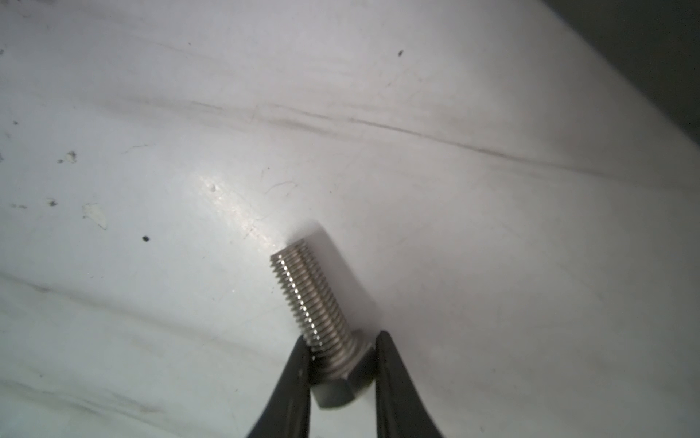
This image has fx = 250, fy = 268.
Which of point <415, 359> or point <541, 78> is the shorter distance from the camera?
Answer:
Point <541, 78>
Where along the depth axis is the white marble-patterned tabletop seen at <378, 113>, counting from the camera? Answer in mm.
Answer:
84 mm
Could you tell me how far apart point <458, 363> and the silver hex-head bolt seen at <311, 300> really are? Answer in mm.
Answer:
62 mm
Camera distance of point <458, 363>? Answer in mm.
Answer:
94 mm
Estimate depth: the silver hex-head bolt seen at <311, 300>. Answer in mm.
Answer:
84 mm
